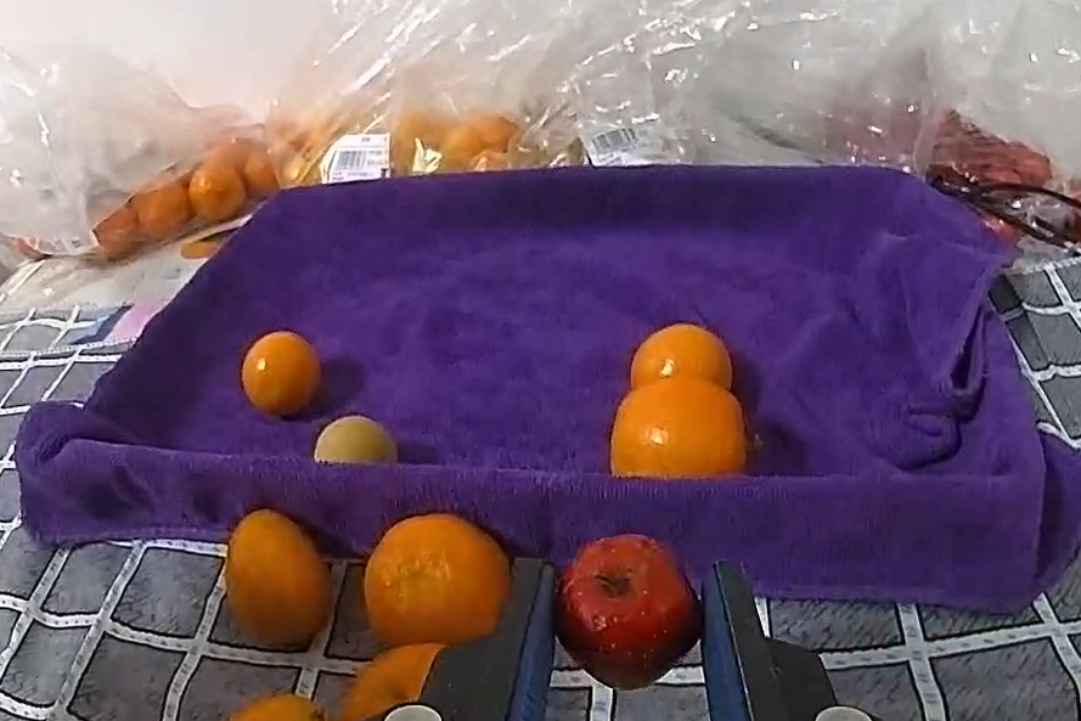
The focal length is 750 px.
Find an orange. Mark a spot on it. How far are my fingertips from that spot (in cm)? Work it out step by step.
Where the fingertips would meet: pixel (634, 600), depth ≈ 12.9 cm
Orange: pixel (677, 423), depth ≈ 20.4 cm
Ahead = object depth - fingertip depth = 20.4 - 12.9 = 7.5 cm
Right of the fingertips ≈ 1.3 cm
Down from the fingertips ≈ -2.8 cm
Straight-line distance = sqrt(ahead^2 + right^2 + down^2) = sqrt(7.5^2 + 1.3^2 + (-2.8)^2) = 8.1 cm
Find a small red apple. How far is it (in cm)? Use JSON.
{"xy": [630, 620], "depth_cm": 10.3}
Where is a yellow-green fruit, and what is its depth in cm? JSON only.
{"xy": [354, 439], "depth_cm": 22.6}
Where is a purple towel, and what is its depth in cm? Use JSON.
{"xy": [476, 314], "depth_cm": 31.7}
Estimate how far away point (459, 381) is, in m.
0.282
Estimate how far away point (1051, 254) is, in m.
0.318
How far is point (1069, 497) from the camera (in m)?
0.203
